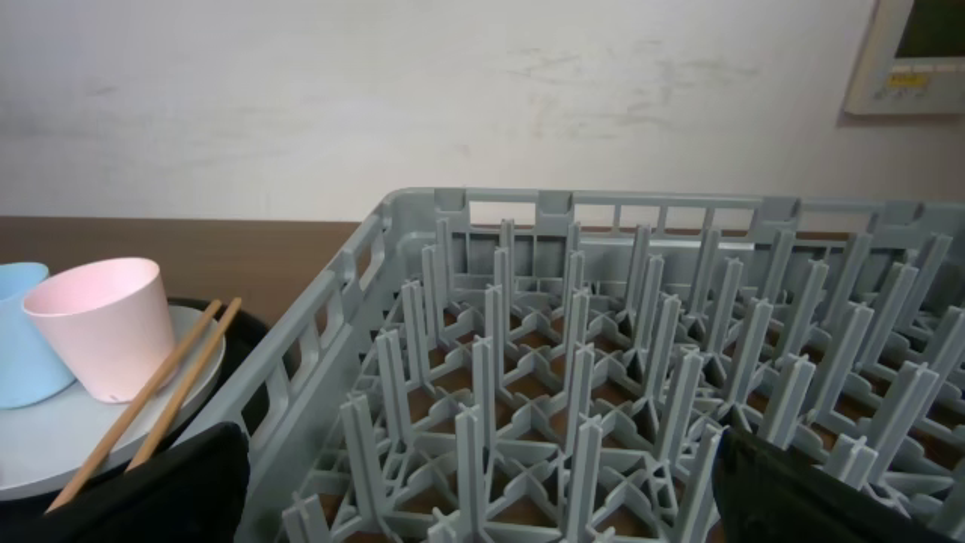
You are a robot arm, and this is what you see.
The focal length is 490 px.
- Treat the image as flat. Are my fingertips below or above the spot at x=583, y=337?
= below
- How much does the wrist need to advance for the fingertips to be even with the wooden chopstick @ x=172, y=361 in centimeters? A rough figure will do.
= 21
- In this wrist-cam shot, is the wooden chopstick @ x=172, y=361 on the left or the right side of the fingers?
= left
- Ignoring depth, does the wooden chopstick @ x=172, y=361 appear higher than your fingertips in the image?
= yes
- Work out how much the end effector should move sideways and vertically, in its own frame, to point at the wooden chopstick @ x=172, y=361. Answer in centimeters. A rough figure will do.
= left: 22 and down: 13
